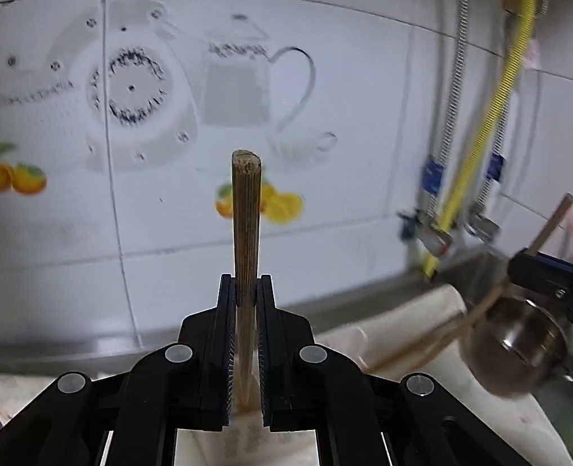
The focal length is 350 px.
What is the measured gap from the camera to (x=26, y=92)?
20.7cm

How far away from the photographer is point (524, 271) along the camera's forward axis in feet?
0.542

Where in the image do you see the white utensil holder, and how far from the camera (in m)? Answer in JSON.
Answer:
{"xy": [238, 445], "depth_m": 0.304}

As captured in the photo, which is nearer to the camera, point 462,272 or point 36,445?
point 36,445

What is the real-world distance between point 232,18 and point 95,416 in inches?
11.86

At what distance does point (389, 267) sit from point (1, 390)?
55.7cm

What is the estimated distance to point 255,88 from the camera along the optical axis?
0.299 metres

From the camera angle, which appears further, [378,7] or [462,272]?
[462,272]

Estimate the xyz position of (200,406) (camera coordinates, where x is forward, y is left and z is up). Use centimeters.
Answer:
(6.2, 1.6, -3.5)

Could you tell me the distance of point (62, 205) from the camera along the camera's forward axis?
0.268 metres

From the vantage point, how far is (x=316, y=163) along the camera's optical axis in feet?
1.212

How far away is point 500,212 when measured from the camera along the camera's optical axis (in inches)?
23.78

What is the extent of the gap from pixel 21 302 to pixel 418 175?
520 millimetres

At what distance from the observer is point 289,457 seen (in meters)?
0.363

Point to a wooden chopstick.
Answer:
(246, 217)

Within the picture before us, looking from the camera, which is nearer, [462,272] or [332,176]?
[332,176]

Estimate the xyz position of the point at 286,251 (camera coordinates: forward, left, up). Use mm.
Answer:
(411, -1, -22)

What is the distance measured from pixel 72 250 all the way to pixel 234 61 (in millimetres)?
238

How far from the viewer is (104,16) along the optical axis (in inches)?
8.22
